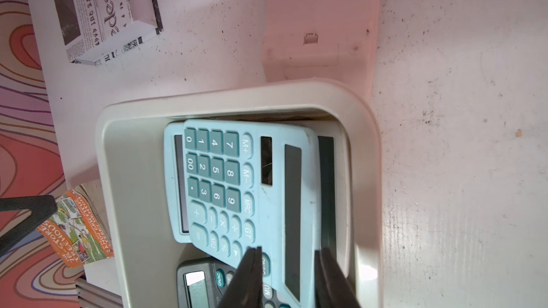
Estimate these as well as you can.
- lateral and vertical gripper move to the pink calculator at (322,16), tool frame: Right by 29 mm, then up by 96 mm.
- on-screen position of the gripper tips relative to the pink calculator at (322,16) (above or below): Below.
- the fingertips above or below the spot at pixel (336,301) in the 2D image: Above.
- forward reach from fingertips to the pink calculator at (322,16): 181 mm.
